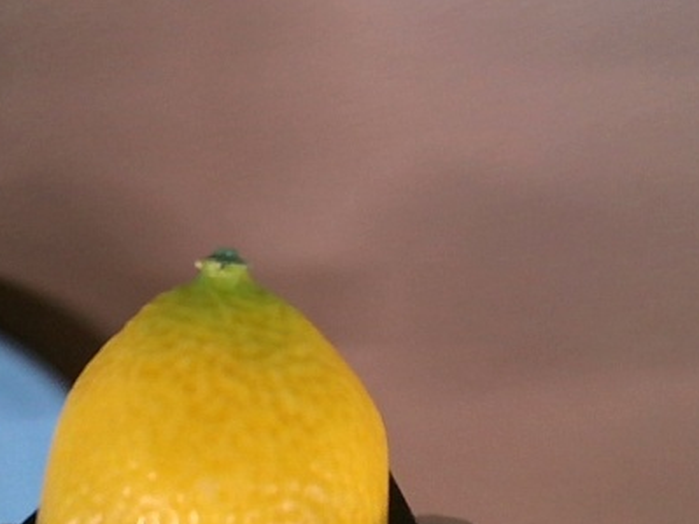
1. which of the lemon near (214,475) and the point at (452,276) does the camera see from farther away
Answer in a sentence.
Comparing the point at (452,276) and the lemon near (214,475), the more distant object is the point at (452,276).
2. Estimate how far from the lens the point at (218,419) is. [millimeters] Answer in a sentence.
The camera sees the point at (218,419) at a depth of 95 millimeters.
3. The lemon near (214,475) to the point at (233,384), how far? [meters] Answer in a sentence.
The direct distance between the lemon near (214,475) and the point at (233,384) works out to 0.013 meters.
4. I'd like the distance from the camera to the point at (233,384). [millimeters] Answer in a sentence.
The range from the camera to the point at (233,384) is 99 millimeters.
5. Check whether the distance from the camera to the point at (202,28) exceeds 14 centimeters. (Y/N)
Y
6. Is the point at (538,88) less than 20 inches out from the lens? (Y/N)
Y
